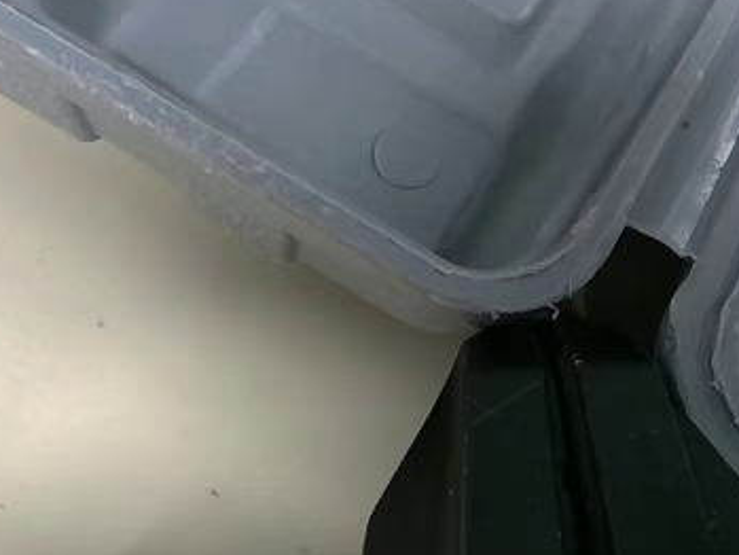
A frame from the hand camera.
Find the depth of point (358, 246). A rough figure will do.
8 cm
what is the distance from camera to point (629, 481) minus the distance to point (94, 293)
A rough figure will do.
-4 cm
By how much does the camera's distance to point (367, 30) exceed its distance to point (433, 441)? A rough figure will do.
4 cm
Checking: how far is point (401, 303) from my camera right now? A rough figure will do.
9 cm
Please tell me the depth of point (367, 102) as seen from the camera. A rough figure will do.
11 cm
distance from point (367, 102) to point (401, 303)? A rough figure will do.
3 cm
